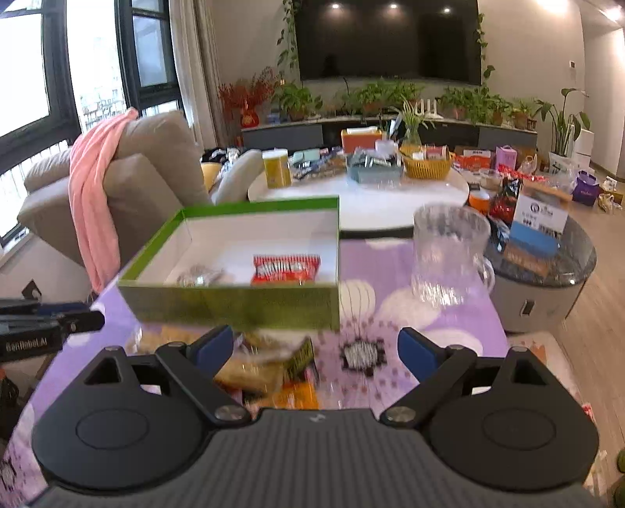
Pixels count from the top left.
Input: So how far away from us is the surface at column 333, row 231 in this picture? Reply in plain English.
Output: Depth: 0.472 m.
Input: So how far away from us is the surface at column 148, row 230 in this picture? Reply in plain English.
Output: Depth: 0.572 m.
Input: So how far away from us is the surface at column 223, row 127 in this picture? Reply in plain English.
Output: Depth: 2.260 m.
